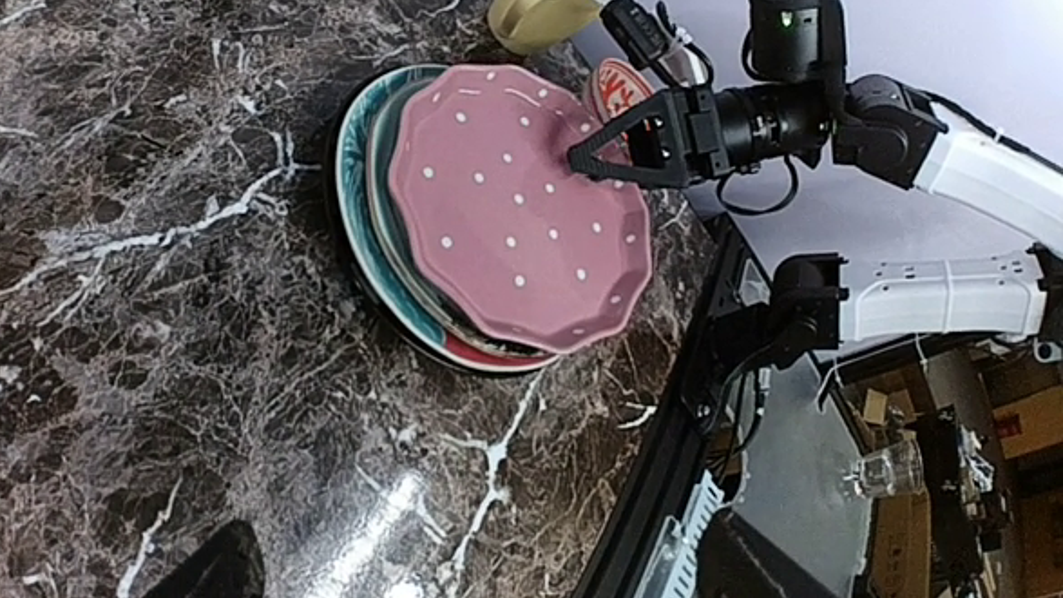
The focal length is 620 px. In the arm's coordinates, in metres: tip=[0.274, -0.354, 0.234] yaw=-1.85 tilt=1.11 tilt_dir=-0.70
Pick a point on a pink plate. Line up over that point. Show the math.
Pink plate: pixel (538, 249)
Spot straight below the gripper: (176, 533)
Gap right in the picture ≈ 0.180 m
Gap up in the picture ≈ 0.184 m
Picture right, in the arm's axes = (cos(yaw), sin(yaw)) = (cos(-1.85), sin(-1.85)) = (-0.276, -0.961)
Picture up, in the arm's axes = (-sin(yaw), cos(yaw)) = (0.961, -0.276)
Move = gap right × picture right + gap up × picture up = 0.180 × (-0.276, -0.961) + 0.184 × (0.961, -0.276) = (0.127, -0.224) m
New position = tip + move = (0.274, -0.354) + (0.127, -0.224) = (0.401, -0.578) m
Length of the move = √(0.127² + (-0.224)²) = 0.257 m
Lined up to begin with (within 0.02 m)? 0.257 ≥ 0.02, so no
